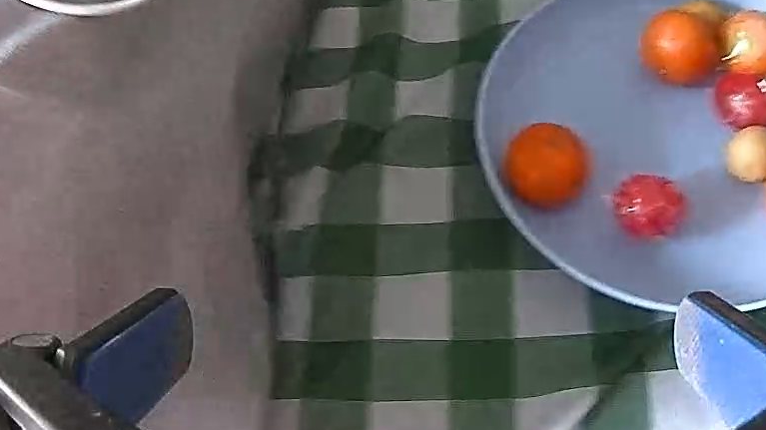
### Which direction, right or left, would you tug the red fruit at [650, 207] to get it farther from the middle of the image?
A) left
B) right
B

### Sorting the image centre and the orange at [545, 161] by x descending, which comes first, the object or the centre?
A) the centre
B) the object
B

